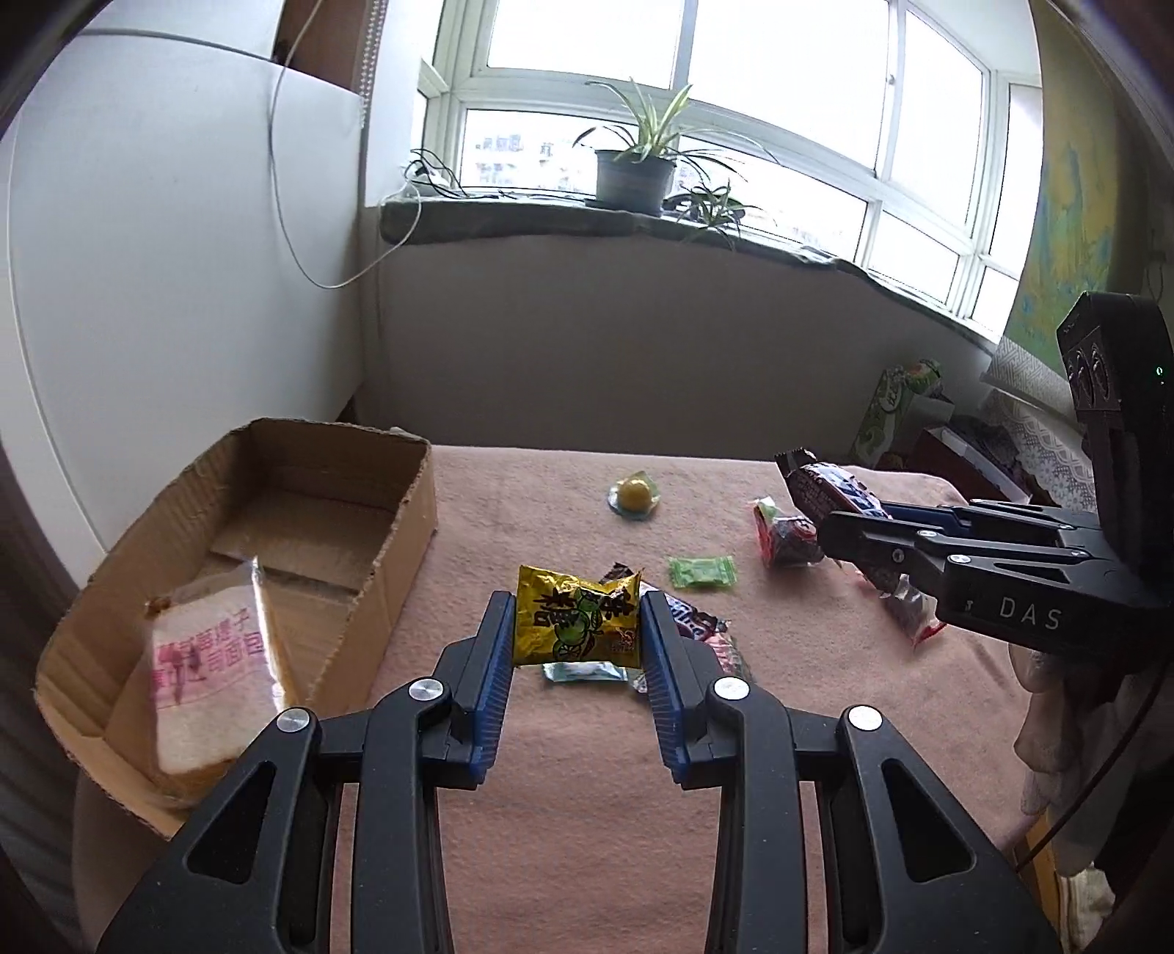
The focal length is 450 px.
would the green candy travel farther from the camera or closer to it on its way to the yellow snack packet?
closer

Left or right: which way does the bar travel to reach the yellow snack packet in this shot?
left

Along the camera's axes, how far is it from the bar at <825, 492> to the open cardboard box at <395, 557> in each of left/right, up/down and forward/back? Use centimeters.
left by 19.4 cm, then down by 3.3 cm, then forward by 4.7 cm

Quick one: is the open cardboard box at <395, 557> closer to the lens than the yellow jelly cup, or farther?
closer

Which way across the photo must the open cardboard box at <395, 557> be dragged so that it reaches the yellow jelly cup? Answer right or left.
right

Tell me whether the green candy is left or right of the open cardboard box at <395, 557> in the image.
right

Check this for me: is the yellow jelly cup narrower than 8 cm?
yes

